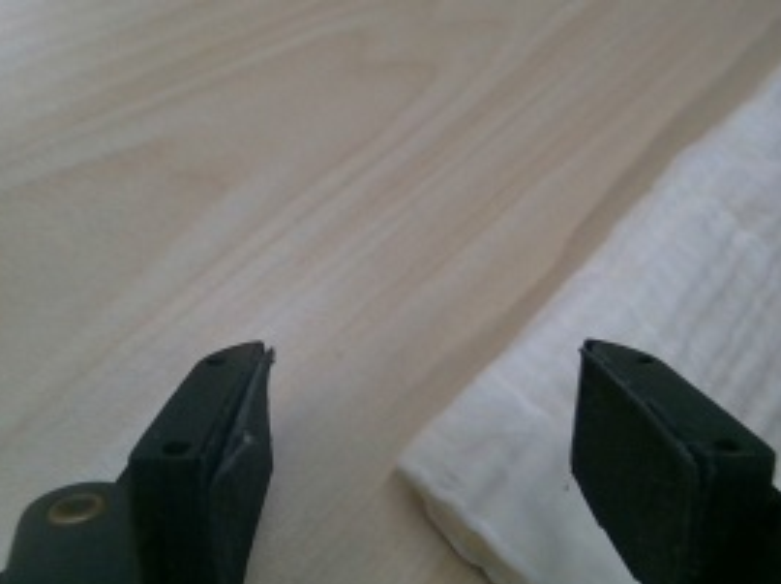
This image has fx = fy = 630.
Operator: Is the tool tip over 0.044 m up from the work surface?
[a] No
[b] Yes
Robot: [a]
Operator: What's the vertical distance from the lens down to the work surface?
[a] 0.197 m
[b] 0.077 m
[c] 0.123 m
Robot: [c]
